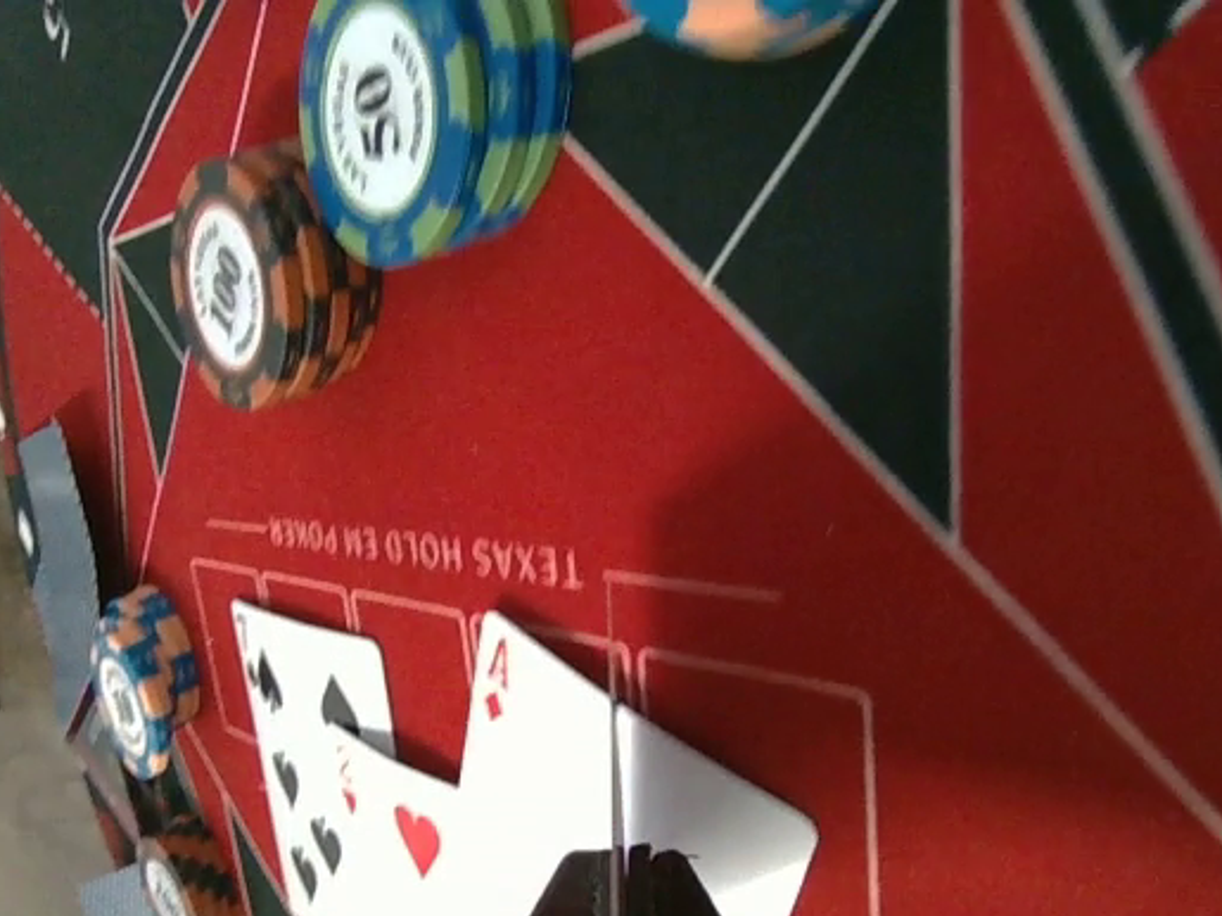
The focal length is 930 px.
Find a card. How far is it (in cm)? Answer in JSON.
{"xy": [750, 843], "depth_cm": 12.1}
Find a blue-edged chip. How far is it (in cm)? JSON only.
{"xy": [392, 77], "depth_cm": 12.1}
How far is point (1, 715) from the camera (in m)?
0.438
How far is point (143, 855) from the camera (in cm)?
27.2
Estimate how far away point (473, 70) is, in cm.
11.3
